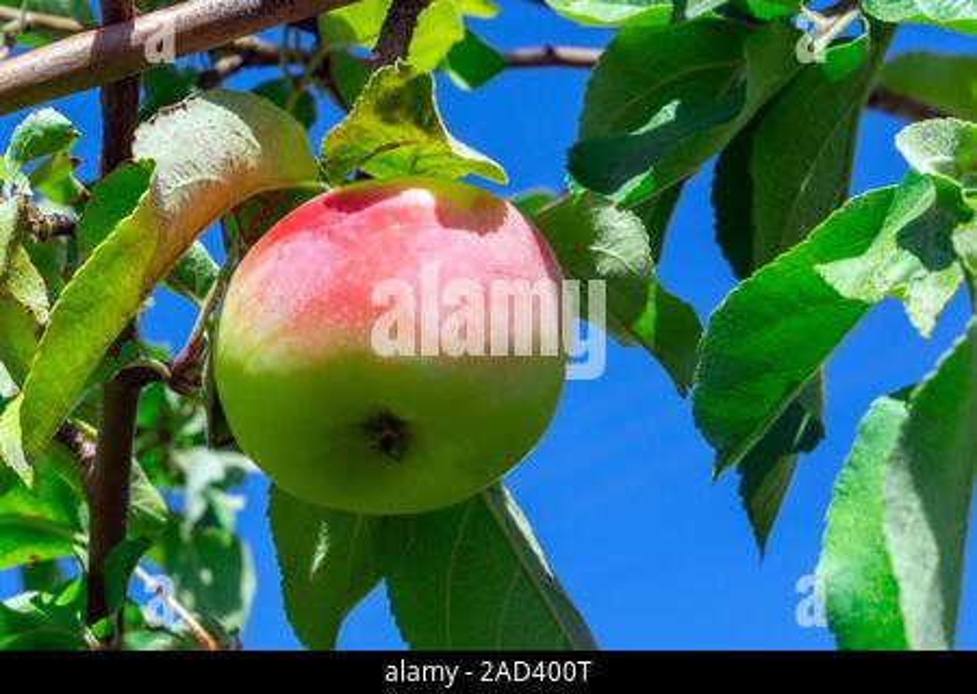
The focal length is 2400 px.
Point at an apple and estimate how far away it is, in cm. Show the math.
Pixel: (391, 348)
Edges: (244, 447), (543, 243)
Apparent size = √((543 - 244)² + (447 - 243)²) = 362 px
Actual size ≈ 7.4 cm
Depth = focal length × actual size / apparent size = 2400 × 7.4 / 362 = 49.1 cm
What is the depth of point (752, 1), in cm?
61.2
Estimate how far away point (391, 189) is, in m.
0.505
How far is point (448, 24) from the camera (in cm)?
65.2
